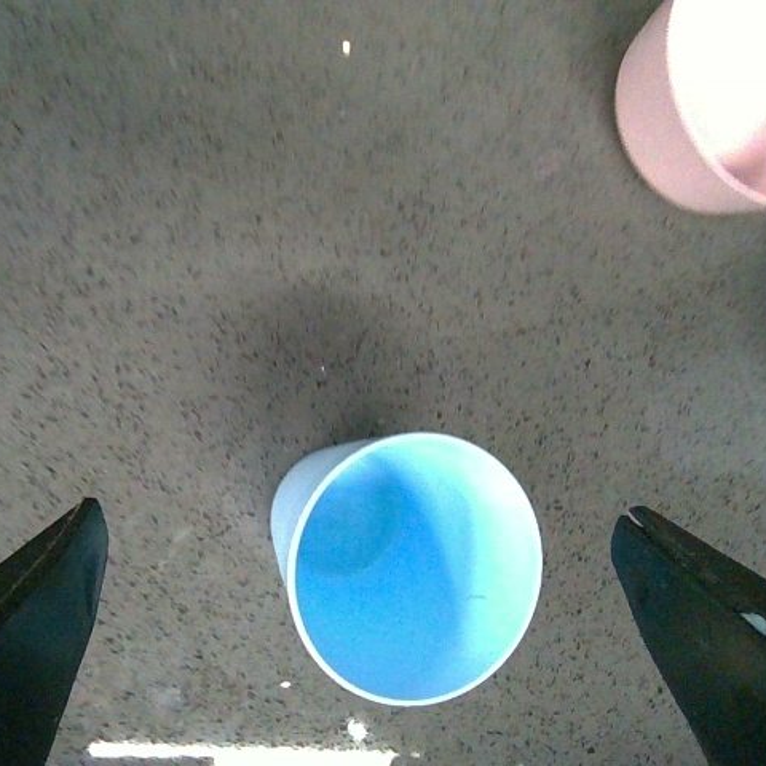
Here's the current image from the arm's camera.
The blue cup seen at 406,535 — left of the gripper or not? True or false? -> False.
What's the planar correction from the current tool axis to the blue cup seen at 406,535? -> You'd move 3.2 centimeters to the right and 9.8 centimeters down.
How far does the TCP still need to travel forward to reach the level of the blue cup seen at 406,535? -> 10.4 centimeters or so.
